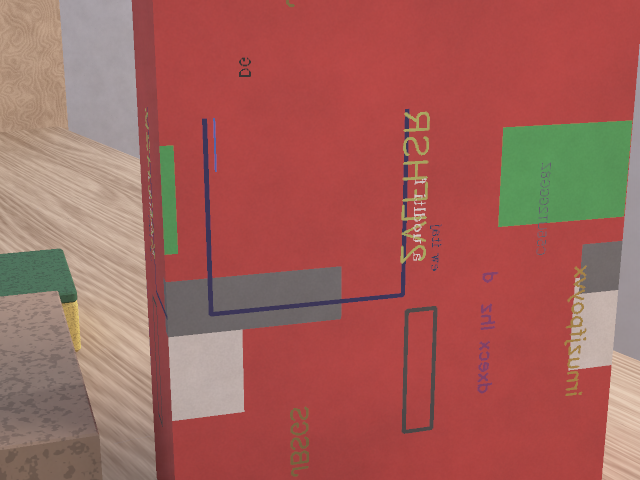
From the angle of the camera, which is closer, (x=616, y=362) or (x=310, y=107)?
(x=310, y=107)

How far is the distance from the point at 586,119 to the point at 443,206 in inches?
2.41

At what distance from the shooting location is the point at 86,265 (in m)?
0.701

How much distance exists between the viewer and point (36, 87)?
47.68 inches

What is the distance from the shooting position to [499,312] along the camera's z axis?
1.226 feet

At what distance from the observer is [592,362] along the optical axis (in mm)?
392

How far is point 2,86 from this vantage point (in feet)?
3.898

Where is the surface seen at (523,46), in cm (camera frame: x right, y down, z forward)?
(7.0, -6.7, 34.7)

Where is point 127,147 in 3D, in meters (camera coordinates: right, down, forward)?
(-0.799, -0.384, 4.180)

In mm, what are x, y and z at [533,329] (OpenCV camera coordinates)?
(81, 34, 380)

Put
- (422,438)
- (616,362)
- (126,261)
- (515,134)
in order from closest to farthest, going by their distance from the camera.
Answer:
(515,134) → (422,438) → (616,362) → (126,261)

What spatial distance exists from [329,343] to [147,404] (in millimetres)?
164

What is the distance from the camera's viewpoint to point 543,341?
0.383 meters

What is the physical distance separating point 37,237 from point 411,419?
0.470 m

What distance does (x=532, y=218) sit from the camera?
367 millimetres

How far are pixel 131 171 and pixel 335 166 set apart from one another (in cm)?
68.0

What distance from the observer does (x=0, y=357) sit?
42.1cm

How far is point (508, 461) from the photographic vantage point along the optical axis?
0.393 metres

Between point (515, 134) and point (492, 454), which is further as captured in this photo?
point (492, 454)

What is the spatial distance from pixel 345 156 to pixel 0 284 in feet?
0.940

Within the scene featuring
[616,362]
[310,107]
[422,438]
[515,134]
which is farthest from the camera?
[616,362]

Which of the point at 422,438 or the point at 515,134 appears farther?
the point at 422,438

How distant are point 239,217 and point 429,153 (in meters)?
0.070
